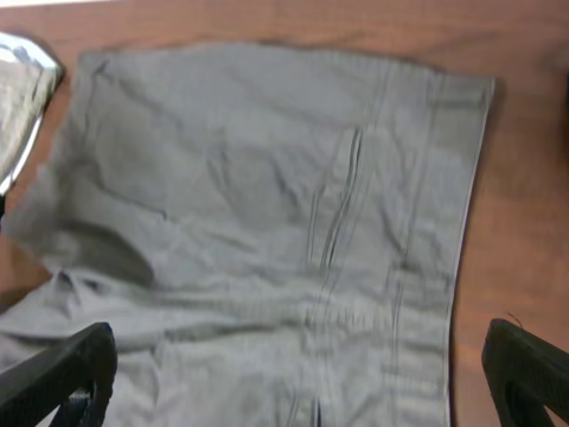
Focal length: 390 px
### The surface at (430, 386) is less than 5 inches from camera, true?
no

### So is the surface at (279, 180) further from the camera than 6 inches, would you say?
yes

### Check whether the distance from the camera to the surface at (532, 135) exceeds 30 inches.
no

